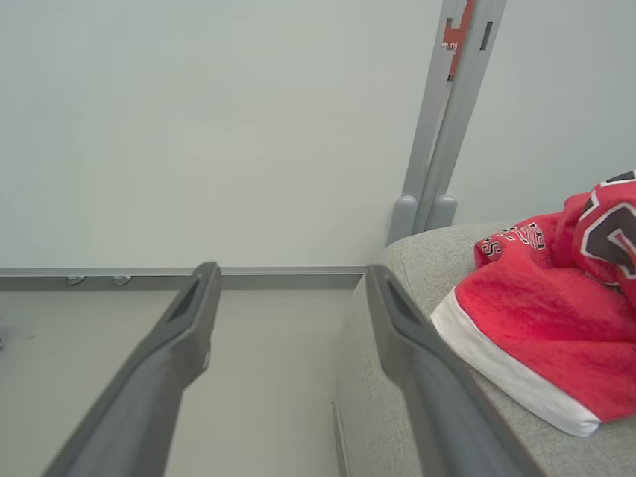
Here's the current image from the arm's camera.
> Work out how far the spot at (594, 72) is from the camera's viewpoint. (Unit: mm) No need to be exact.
554 mm
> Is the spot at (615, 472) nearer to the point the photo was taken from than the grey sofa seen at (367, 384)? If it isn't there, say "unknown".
Yes
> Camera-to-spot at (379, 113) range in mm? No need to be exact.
560 mm
